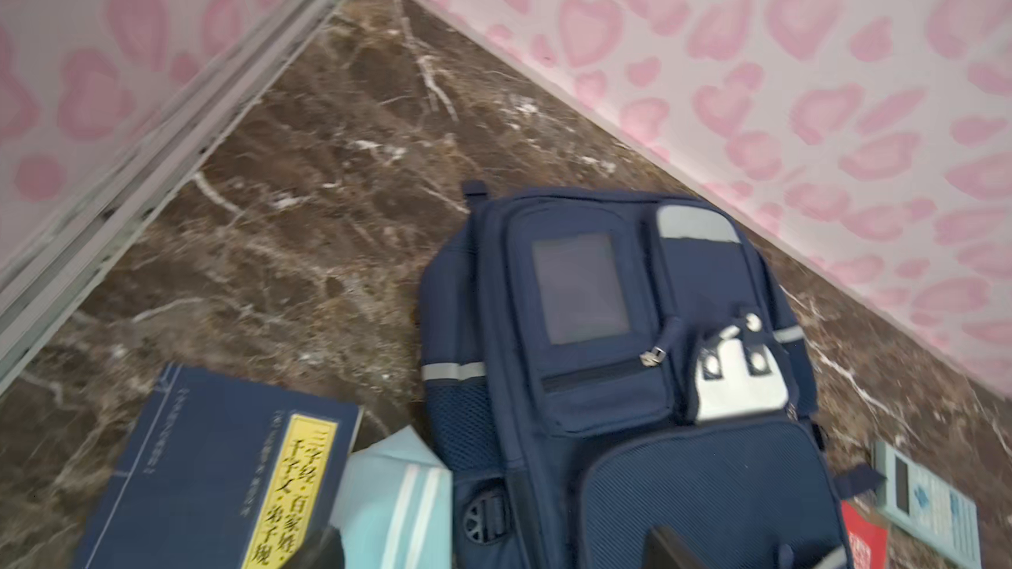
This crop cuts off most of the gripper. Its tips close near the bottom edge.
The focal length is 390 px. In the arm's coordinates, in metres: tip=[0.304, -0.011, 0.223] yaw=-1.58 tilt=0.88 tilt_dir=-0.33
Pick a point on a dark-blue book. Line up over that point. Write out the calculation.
Dark-blue book: at (187, 491)
Going straight down, the gripper lands at: (400, 506)
Gap right in the picture ~ -0.122 m
Gap up in the picture ~ 0.008 m
Picture right, in the arm's axes = (cos(yaw), sin(yaw)) = (cos(-1.58), sin(-1.58)) = (-0.009, -1.000)
Picture up, in the arm's axes = (-sin(yaw), cos(yaw)) = (1.000, -0.009)
Move = gap right * picture right + gap up * picture up = -0.122 * (-0.009, -1.000) + 0.008 * (1.000, -0.009) = (0.009, 0.122) m
New position = tip + move = (0.304, -0.011) + (0.009, 0.122) = (0.313, 0.111) m
Length of the move = sqrt(0.009**2 + 0.122**2) = 0.122 m
Lined up already (within 0.02 m)? 0.122 >= 0.02, so no
